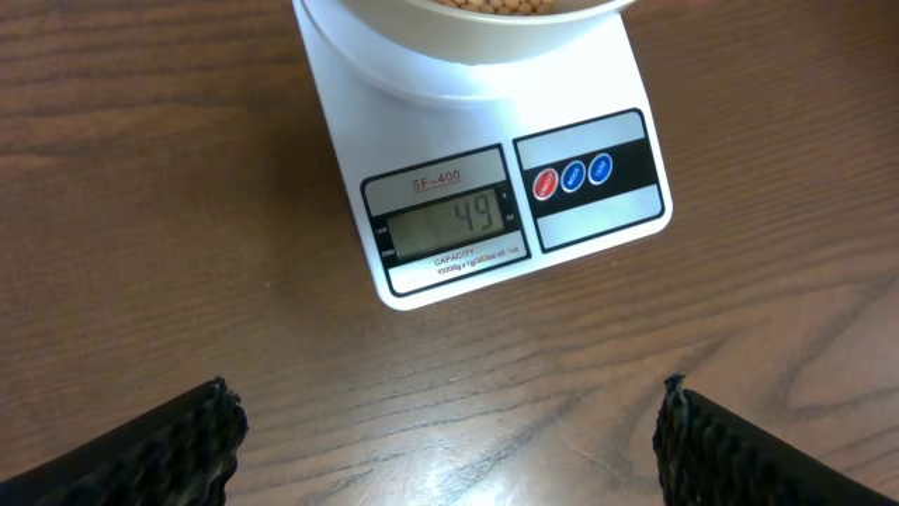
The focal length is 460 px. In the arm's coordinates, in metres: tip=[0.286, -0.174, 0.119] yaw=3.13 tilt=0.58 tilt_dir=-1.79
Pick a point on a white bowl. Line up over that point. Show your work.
White bowl: pixel (460, 35)
Where the gripper would land: (413, 353)
Offset right in the picture ≈ 0.007 m
Offset up in the picture ≈ 0.105 m
Picture right, in the arm's axes = (cos(yaw), sin(yaw)) = (cos(3.13), sin(3.13)) = (-1.000, 0.012)
Picture up, in the arm's axes = (-sin(yaw), cos(yaw)) = (-0.012, -1.000)
Move = offset right × picture right + offset up × picture up = 0.007 × (-1.000, 0.012) + 0.105 × (-0.012, -1.000) = (-0.008, -0.105) m
Target = tip + move = (0.286, -0.174) + (-0.008, -0.105) = (0.278, -0.279) m
Length of the move = √((-0.008)² + (-0.105)²) = 0.105 m
Lined up to begin with (within 0.02 m)? 0.105 ≥ 0.02, so no
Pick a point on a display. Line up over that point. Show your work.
Display: pixel (464, 218)
Where the gripper would land: (413, 353)
Offset right in the picture ≈ 0.020 m
Offset up in the picture ≈ 0.062 m
Picture right, in the arm's axes = (cos(yaw), sin(yaw)) = (cos(3.13), sin(3.13)) = (-1.000, 0.012)
Picture up, in the arm's axes = (-sin(yaw), cos(yaw)) = (-0.012, -1.000)
Move = offset right × picture right + offset up × picture up = 0.020 × (-1.000, 0.012) + 0.062 × (-0.012, -1.000) = (-0.021, -0.062) m
Target = tip + move = (0.286, -0.174) + (-0.021, -0.062) = (0.265, -0.236) m
Length of the move = √((-0.021)² + (-0.062)²) = 0.065 m
Lined up to begin with (within 0.02 m)? 0.065 ≥ 0.02, so no
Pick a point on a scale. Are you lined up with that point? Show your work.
Scale: pixel (500, 155)
Where the gripper would land: (413, 353)
Offset right in the picture ≈ 0.036 m
Offset up in the picture ≈ 0.091 m
Picture right, in the arm's axes = (cos(yaw), sin(yaw)) = (cos(3.13), sin(3.13)) = (-1.000, 0.012)
Picture up, in the arm's axes = (-sin(yaw), cos(yaw)) = (-0.012, -1.000)
Move = offset right × picture right + offset up × picture up = 0.036 × (-1.000, 0.012) + 0.091 × (-0.012, -1.000) = (-0.037, -0.091) m
Target = tip + move = (0.286, -0.174) + (-0.037, -0.091) = (0.249, -0.265) m
Length of the move = √((-0.037)² + (-0.091)²) = 0.098 m
Lined up (within 0.02 m)? 0.098 ≥ 0.02, so no
